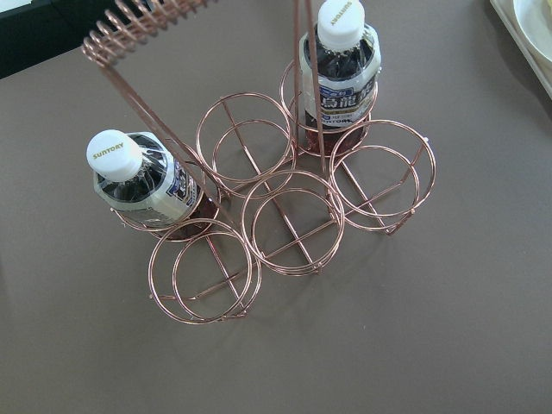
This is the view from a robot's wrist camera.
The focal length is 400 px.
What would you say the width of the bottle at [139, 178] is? ~5.4 centimetres
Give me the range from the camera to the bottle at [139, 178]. ~27.5 centimetres
